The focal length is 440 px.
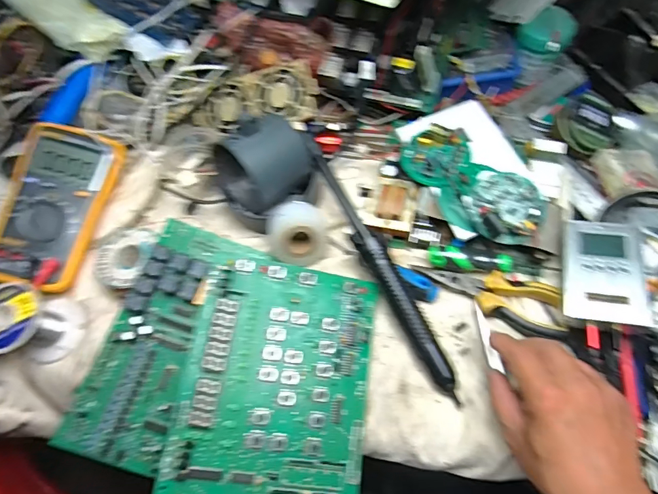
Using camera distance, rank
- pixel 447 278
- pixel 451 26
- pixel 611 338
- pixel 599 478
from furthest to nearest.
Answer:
pixel 451 26, pixel 447 278, pixel 611 338, pixel 599 478

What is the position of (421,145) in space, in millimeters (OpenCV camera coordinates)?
(98, -106, 462)

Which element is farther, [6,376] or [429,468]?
[6,376]

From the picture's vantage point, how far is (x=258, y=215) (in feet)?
1.580

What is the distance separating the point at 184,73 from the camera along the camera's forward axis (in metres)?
0.531

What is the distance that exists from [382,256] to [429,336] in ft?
0.291

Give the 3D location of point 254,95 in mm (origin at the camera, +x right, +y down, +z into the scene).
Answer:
(-84, -172, 515)

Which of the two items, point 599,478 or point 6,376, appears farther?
point 6,376

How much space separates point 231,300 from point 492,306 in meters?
0.245

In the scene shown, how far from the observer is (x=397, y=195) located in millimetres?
453

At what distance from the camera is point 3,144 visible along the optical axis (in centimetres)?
56.4

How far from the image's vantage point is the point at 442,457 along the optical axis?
1.269 feet

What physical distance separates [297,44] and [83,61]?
0.897 ft

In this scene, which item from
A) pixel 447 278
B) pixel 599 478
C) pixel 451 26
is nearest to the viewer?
pixel 599 478

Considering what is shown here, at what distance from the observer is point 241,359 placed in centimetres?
38.4

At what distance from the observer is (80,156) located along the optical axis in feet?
1.659

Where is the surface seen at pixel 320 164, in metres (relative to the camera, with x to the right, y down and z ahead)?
(-0.008, -0.086, 0.463)

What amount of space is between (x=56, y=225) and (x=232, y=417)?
0.930 feet

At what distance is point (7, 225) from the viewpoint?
1.533ft

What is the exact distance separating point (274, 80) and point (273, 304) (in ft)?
0.872

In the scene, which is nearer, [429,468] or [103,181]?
[429,468]

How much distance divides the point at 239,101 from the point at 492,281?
1.140ft

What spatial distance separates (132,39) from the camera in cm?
54.3
